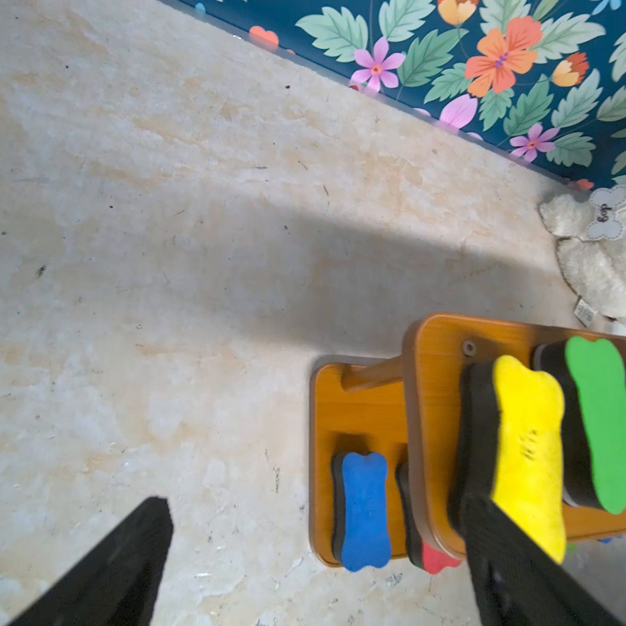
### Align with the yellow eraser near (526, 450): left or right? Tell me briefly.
Going by the photo, right.

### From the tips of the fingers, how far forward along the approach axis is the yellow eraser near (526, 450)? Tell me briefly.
Approx. 3.7cm.

